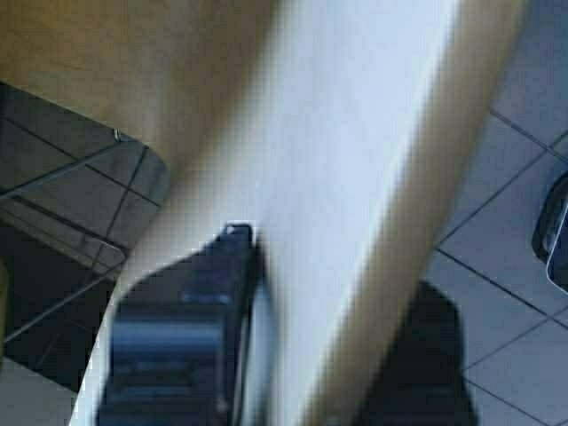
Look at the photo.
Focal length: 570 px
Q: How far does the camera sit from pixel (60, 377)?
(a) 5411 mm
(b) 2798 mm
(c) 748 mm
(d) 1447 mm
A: (d) 1447 mm
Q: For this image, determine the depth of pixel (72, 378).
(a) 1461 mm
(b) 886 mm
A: (a) 1461 mm
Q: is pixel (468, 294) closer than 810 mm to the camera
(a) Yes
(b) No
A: (b) No
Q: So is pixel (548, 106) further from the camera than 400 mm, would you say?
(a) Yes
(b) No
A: (a) Yes
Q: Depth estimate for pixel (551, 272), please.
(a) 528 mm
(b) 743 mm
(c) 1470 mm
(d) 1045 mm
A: (d) 1045 mm
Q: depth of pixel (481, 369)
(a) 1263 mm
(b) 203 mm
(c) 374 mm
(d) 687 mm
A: (a) 1263 mm
